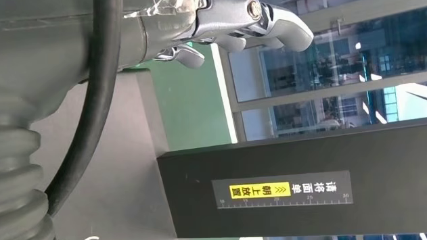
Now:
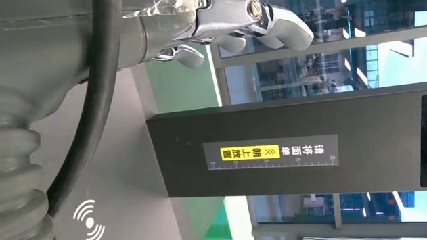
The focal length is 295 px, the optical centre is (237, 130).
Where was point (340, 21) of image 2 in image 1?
[355, 66]
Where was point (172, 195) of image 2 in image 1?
[180, 235]
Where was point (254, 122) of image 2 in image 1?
[264, 158]
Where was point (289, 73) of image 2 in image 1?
[306, 116]
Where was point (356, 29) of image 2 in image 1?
[372, 74]
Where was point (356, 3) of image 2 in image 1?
[371, 49]
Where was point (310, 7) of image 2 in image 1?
[325, 54]
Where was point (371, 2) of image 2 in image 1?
[385, 48]
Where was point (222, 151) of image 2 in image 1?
[232, 188]
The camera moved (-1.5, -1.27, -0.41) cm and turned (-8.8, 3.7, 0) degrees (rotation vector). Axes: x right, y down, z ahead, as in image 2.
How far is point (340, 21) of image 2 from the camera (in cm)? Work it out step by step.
Match in image 1: (355, 66)
Lens distortion: small
Corrected for the turn = (355, 66) rotated by (8.8, -3.7, 0) degrees = (338, 19)
Disparity in x = 338 - 340 = -2 px, too small to triangulate
Depth by eye: about 229.4 cm
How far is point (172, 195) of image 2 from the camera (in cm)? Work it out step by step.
Match in image 1: (180, 235)
Lens distortion: small
Corrected for the turn = (180, 235) rotated by (8.8, -3.7, 0) degrees = (163, 187)
Disparity in x = 163 - 172 = -9 px, too small to triangulate
Depth by eye: about 53.9 cm
